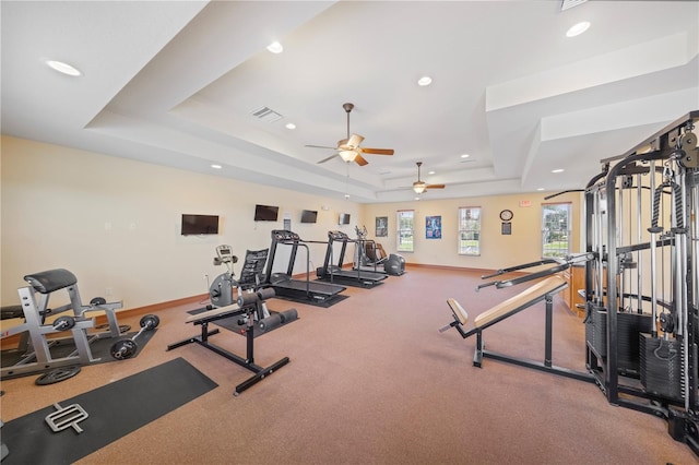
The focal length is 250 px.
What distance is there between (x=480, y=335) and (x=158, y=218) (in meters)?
5.47

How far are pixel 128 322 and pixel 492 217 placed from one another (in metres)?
9.47

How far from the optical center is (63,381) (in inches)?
91.7

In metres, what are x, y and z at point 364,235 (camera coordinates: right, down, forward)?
(0.50, 0.09, 8.30)

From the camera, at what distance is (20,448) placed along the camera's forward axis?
5.30ft

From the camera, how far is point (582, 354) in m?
2.79

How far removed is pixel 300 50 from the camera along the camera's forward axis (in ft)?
8.05

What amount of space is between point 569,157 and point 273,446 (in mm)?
5310

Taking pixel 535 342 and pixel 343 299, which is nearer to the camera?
pixel 535 342

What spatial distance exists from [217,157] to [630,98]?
5.62 meters

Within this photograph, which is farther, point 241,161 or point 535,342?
point 241,161

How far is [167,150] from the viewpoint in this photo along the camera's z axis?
3764mm

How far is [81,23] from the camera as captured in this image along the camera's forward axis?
1.49 metres

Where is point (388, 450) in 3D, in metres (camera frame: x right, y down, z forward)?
(0.25, 1.42, 1.60)

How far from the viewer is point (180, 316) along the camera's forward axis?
163 inches

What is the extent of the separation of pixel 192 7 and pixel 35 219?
408cm

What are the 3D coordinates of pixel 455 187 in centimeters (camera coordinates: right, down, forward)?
(346, -147, 798)

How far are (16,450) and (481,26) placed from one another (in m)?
4.62

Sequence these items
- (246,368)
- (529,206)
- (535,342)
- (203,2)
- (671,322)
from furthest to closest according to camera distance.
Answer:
1. (529,206)
2. (535,342)
3. (246,368)
4. (671,322)
5. (203,2)

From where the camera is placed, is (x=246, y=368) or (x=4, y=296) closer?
(x=246, y=368)

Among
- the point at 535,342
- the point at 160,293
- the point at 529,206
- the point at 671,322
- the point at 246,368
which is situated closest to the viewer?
the point at 671,322

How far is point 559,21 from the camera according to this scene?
202cm

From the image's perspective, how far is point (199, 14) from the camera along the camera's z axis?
1.78m
